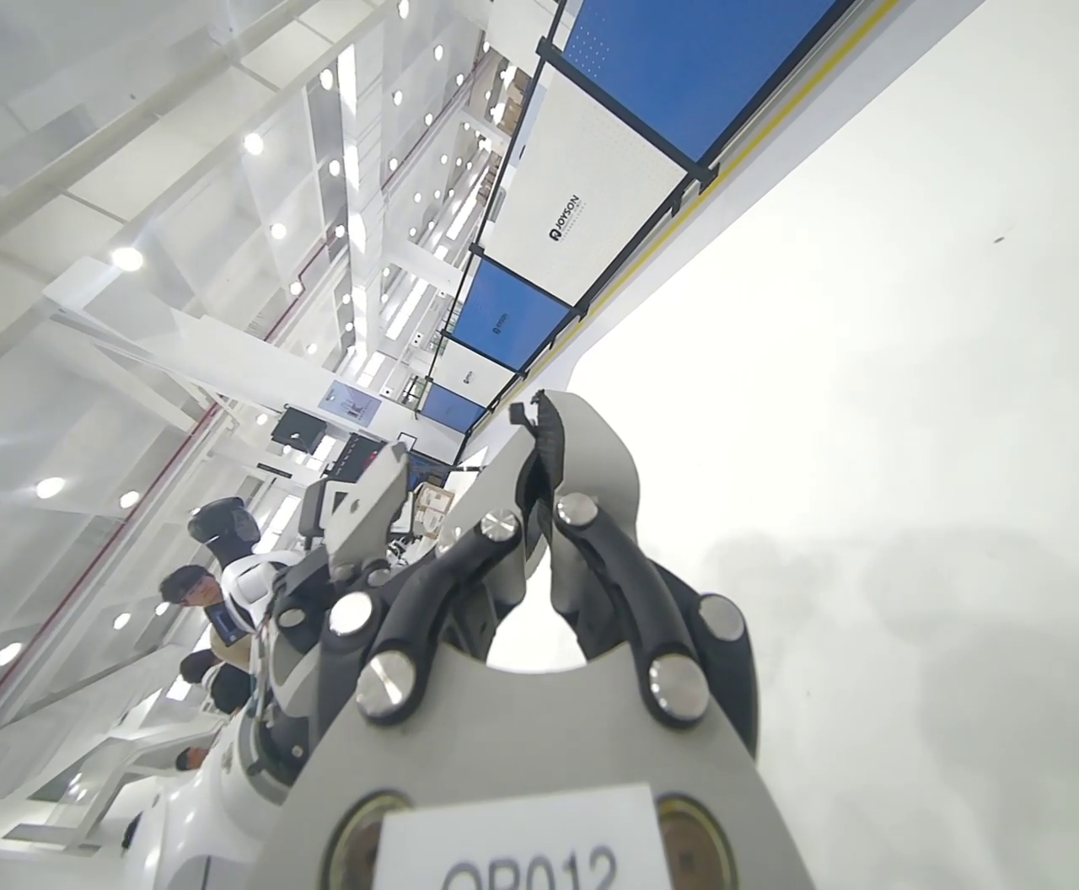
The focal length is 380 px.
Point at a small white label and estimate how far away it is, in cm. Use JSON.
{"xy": [597, 839], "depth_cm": 4.3}
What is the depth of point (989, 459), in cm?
15.8
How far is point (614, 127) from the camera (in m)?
1.791
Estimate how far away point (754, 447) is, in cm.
27.1
